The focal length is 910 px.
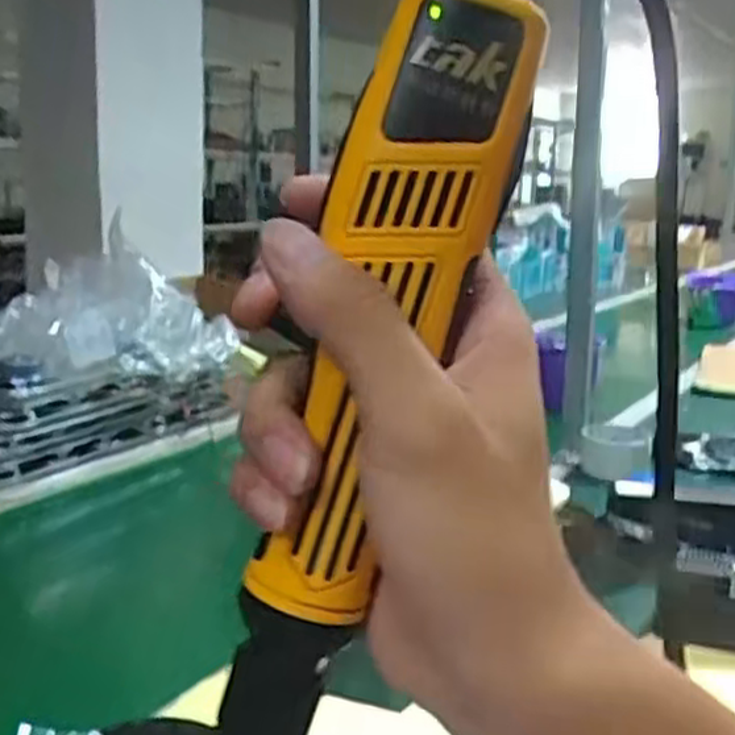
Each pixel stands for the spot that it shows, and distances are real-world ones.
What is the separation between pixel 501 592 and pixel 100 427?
1.000m

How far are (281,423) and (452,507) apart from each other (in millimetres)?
52

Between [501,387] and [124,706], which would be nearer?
[501,387]

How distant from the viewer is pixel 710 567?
2.235 ft

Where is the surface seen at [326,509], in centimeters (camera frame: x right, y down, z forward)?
(-1.0, 3.5, 22.9)

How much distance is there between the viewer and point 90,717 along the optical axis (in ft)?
3.866

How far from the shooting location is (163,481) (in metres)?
1.237

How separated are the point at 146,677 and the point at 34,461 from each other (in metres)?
0.385

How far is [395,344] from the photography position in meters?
0.208

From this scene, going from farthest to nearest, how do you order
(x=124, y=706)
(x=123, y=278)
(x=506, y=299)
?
(x=123, y=278)
(x=124, y=706)
(x=506, y=299)

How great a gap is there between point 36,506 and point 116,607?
232 mm

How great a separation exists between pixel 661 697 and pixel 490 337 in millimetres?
100

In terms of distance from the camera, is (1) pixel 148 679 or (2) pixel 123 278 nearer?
(1) pixel 148 679

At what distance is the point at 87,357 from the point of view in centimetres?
108.6

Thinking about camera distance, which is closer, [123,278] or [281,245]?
[281,245]

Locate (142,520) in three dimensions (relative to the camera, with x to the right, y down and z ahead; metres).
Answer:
(-0.299, 0.204, 1.226)

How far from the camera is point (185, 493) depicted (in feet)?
4.164

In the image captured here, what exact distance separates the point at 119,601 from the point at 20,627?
0.162 metres

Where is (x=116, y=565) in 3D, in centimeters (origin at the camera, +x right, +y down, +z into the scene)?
(-32.9, 26.0, 120.8)

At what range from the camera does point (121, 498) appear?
1185 mm

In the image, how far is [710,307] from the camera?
2355 mm

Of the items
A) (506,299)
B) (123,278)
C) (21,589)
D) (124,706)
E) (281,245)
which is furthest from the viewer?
(123,278)

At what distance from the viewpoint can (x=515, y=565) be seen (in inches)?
8.39
